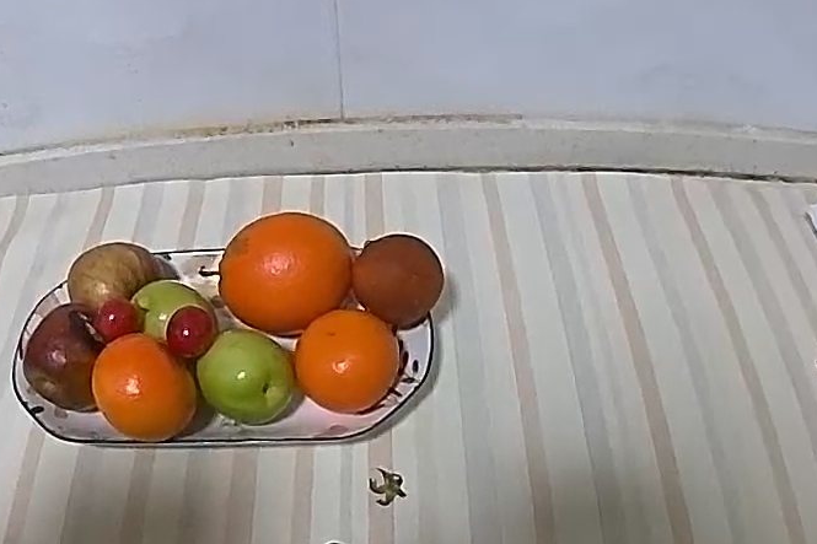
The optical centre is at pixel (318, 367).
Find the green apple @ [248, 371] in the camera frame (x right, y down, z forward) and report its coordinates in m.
(-0.036, -0.003, 0.429)
